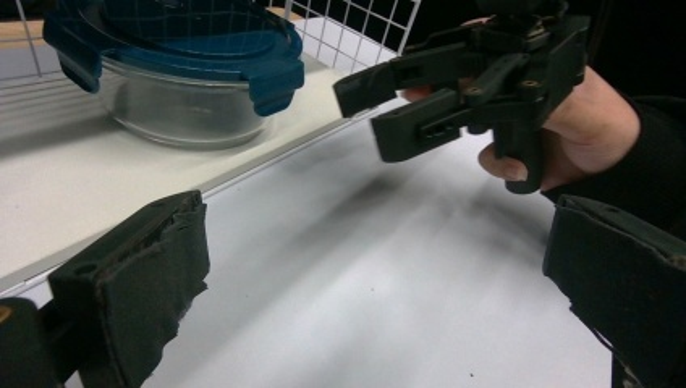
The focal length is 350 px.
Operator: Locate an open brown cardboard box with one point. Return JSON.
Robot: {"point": null}
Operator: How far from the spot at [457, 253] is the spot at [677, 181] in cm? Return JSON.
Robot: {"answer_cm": 15.6}
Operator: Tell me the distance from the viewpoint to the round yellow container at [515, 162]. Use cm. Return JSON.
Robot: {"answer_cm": null}
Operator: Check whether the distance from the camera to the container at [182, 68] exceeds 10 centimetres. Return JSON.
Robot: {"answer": true}
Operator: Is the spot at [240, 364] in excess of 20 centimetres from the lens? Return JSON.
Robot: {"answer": false}
